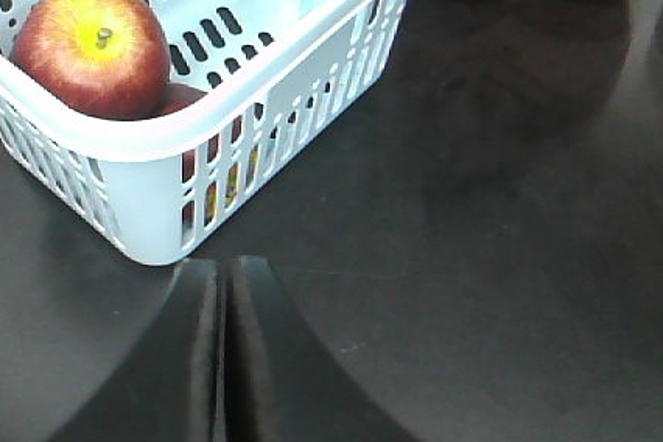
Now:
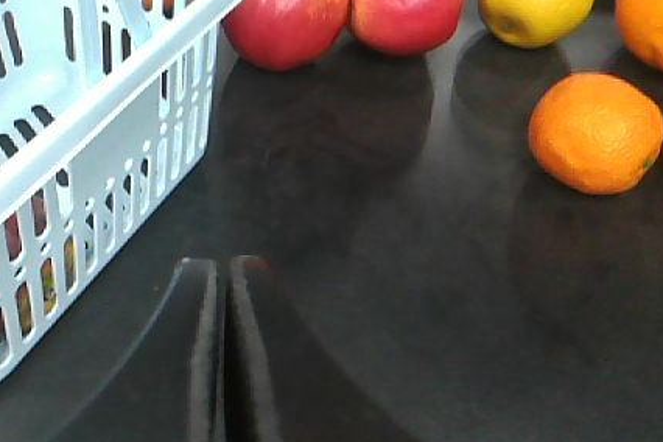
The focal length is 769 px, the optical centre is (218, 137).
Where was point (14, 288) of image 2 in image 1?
[206, 185]
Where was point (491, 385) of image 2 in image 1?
[644, 343]
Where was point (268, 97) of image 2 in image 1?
[451, 24]
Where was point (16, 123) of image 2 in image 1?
[202, 23]
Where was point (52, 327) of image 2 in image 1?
[228, 219]
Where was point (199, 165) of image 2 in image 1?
[375, 86]
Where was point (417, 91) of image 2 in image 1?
[613, 34]
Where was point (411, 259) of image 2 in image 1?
[580, 209]
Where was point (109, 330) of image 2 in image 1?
[277, 231]
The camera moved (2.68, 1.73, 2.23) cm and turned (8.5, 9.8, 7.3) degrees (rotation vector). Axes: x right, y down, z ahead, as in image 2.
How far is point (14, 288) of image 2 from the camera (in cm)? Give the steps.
Match in image 1: (206, 185)
Lens distortion: small
Without the rotation = (206, 185) rotated by (-8.5, -9.8, -7.3) degrees = (85, 313)
Parallax in x = 85 - 14 = 71 px
Pixels from centre = 85 - 218 = -133 px
Depth = (focal length · move right - pixels from centre · move ahead) / parallax = (769 · 2.68 - (-133) · 2.23) / 71 = (2060.92 - (-296.59)) / 71 = 2357.51 / 71 = 33.2 cm
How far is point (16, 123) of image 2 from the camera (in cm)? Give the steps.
Match in image 1: (202, 23)
Lens distortion: small
Without the rotation = (202, 23) rotated by (-8.5, -9.8, -7.3) degrees = (62, 148)
Parallax in x = 62 - 16 = 46 px
Pixels from centre = 62 - 218 = -156 px
Depth = (focal length · move right - pixels from centre · move ahead) / parallax = (769 · 2.68 - (-156) · 2.23) / 46 = (2060.92 - (-347.88)) / 46 = 2408.8 / 46 = 52.4 cm
